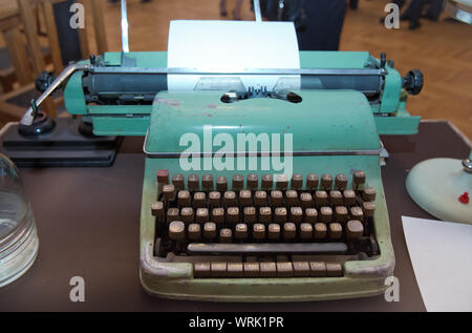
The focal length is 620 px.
The typewriter keyboard @ <264, 223> and the space bar @ <269, 249>: which is the larger item? -> typewriter keyboard
Farther one, the space bar @ <269, 249> or the white paper in carriage @ <232, 55>? -> white paper in carriage
